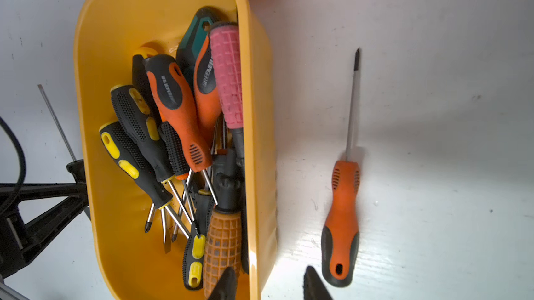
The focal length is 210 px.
Suppose I flip the picture like a mirror. Where does the orange-and-black screwdriver at pixel column 172, row 93 land relative to the orange screwdriver at pixel column 340, row 231: right or left? Answer in JSON.
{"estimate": "right"}
Moving the yellow storage box at pixel column 140, row 9 which way, left or right, would make it more off-centre in the picture? Answer in JSON.
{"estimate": "left"}
Which way does the orange screwdriver at pixel column 340, row 231 slide in the picture if it's pulled away from the orange-and-black screwdriver at pixel column 172, row 93, left or right? Answer in JSON.
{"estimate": "right"}
If you pull the yellow storage box at pixel column 140, row 9 toward the centre of the photo, on which side of it are you, right or left? Answer in JSON.
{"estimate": "right"}
